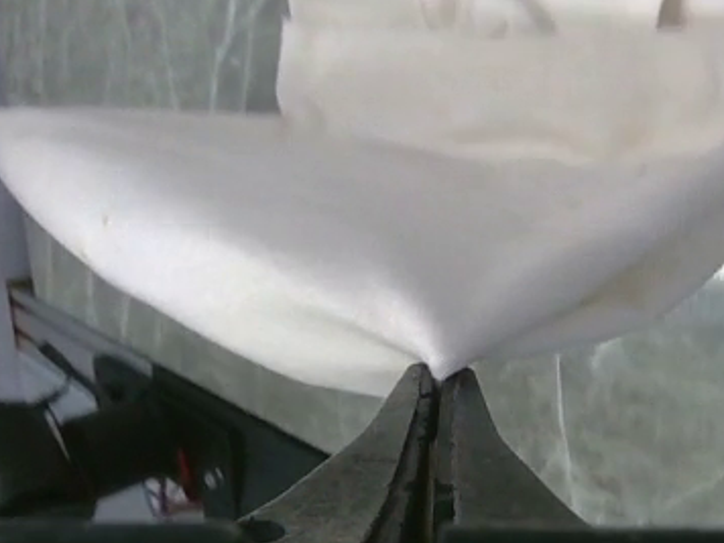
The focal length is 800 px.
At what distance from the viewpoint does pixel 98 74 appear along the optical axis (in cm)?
58.9

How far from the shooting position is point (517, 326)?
0.478 ft

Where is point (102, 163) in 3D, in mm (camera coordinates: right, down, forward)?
(-69, -29, 226)

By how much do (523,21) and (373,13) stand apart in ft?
0.278

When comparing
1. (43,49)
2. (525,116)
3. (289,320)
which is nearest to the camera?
(289,320)

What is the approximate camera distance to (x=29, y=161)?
0.818 feet

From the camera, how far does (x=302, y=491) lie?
0.090 m

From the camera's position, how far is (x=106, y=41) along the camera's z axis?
0.568 meters

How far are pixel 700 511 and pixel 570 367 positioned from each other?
75 millimetres

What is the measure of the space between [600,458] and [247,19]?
292 millimetres

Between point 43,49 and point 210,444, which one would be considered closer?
point 210,444

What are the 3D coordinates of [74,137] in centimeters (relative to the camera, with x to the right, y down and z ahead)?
(-8.0, -3.8, 23.9)

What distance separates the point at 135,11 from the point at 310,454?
300 millimetres

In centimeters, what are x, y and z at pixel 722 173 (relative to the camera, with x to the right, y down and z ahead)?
(9.7, -2.7, 20.5)

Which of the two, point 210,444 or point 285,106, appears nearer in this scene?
point 285,106

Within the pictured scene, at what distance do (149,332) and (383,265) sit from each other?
19.20 inches

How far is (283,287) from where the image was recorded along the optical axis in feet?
0.561

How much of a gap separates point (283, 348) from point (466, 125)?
169 millimetres

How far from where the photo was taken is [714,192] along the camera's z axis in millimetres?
197

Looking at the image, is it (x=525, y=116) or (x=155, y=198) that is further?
(x=525, y=116)

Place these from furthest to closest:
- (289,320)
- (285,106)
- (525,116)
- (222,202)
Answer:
(285,106) > (525,116) > (222,202) > (289,320)

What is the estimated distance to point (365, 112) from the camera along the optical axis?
363 millimetres

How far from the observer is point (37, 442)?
1.732ft
